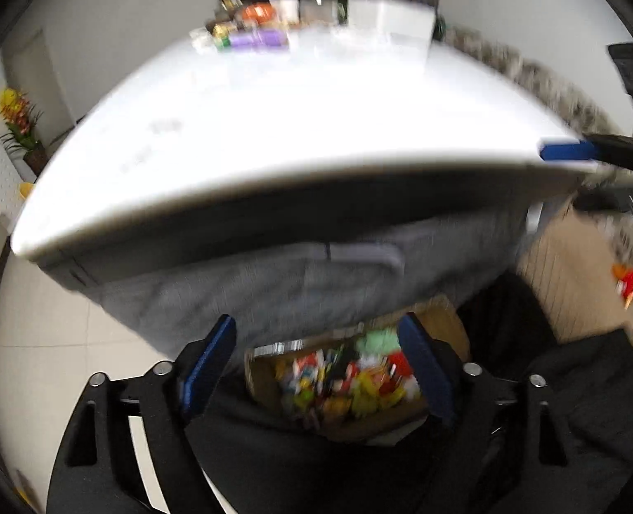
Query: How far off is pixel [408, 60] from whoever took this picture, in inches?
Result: Somewhere near 11.2 inches.
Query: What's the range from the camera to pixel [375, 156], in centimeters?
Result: I'd say 12.8 centimeters.
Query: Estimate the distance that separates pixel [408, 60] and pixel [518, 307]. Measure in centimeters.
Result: Estimated: 43.9 centimeters.
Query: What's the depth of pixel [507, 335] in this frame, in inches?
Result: 12.5 inches from the camera.
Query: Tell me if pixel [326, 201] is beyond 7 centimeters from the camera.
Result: yep
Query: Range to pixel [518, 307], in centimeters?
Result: About 32.3 centimeters.
